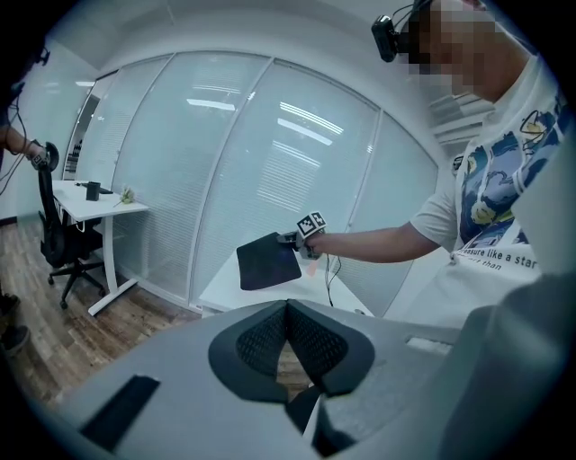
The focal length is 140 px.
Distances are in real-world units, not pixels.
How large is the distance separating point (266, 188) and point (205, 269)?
845 mm

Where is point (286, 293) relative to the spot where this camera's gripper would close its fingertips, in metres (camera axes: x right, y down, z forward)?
(-0.015, 0.257, 0.518)

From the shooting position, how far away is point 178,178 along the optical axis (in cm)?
86.0

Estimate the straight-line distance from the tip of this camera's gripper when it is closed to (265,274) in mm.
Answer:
485

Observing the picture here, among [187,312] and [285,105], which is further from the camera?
[187,312]

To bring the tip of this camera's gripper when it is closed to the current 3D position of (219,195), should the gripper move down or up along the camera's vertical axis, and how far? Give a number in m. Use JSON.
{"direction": "up", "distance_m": 0.311}

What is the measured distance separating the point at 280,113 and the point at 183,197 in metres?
1.011

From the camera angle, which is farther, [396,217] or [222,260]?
[396,217]

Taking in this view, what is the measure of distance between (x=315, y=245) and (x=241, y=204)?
71.8 centimetres

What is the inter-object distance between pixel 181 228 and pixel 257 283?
2.757 feet

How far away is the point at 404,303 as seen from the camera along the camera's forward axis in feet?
4.434

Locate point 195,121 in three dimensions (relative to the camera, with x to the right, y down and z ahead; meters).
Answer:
(-0.739, -0.869, 0.795)

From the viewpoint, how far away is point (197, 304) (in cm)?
107.3

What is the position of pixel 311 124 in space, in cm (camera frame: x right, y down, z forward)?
(19.5, -87.0, 94.9)

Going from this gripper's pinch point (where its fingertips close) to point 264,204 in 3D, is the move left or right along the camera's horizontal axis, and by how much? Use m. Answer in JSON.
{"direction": "left", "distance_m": 0.188}

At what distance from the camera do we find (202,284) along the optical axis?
41.01 inches

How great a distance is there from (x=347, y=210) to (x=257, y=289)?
0.969 meters

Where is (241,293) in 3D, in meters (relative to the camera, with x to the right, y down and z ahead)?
(-0.189, 0.260, 0.510)

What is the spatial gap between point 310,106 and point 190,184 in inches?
46.25

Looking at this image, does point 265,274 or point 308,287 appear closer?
point 265,274

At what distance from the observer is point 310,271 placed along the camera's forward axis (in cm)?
95.7

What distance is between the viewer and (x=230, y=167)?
3.007 feet

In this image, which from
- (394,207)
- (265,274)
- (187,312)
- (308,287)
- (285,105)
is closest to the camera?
(265,274)

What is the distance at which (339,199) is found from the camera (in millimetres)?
1103

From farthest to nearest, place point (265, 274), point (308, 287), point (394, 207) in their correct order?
point (394, 207)
point (308, 287)
point (265, 274)

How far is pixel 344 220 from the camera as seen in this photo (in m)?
1.143

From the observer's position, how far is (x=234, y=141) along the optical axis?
0.881 metres
